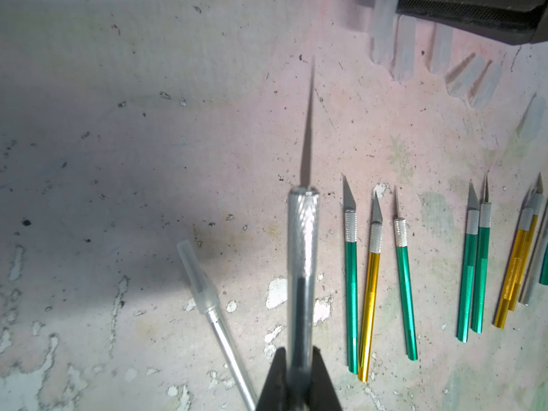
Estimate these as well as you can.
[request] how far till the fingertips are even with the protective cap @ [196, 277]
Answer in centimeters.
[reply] 4.3 cm.
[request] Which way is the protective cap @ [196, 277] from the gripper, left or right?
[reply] Left.
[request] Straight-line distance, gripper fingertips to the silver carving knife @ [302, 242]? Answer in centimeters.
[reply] 4.7 cm.
